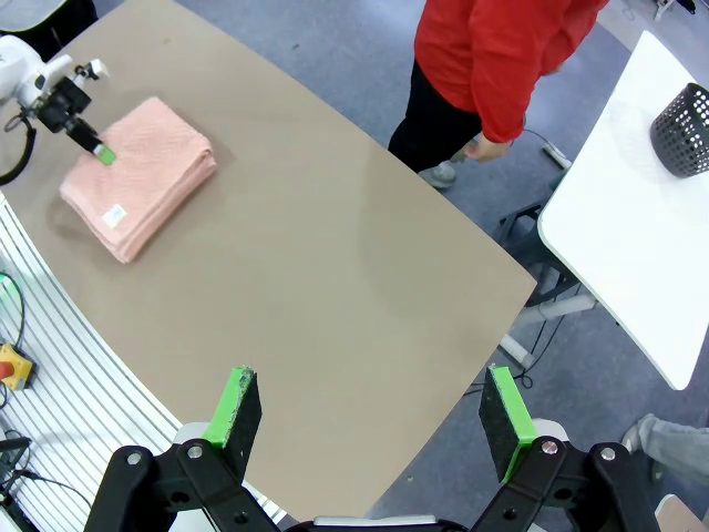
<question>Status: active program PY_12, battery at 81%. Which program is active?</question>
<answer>The active program is PY_12.</answer>
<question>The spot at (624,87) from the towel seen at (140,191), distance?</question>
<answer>1278 mm</answer>
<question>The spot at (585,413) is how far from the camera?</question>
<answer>1610 mm</answer>
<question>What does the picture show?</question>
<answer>A robot gripper looks over a tan tabletop where another robot arm touches a folded pink towel, with a person in a red top standing nearby beside a white table.</answer>
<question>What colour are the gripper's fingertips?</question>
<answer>Bright green and black</answer>
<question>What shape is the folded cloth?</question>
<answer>Roughly rectangular</answer>
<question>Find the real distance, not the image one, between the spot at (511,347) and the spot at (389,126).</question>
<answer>1115 mm</answer>
